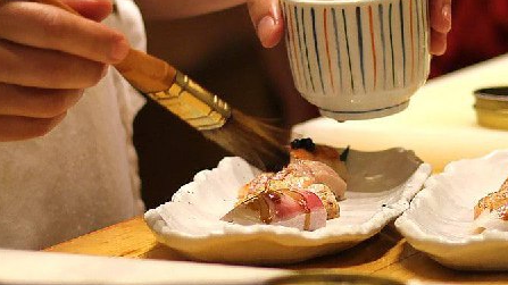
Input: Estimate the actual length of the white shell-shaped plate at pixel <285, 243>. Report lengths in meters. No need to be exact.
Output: Approximately 0.13 metres.
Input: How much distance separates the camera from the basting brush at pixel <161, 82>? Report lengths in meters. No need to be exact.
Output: Estimated at 1.00 metres.
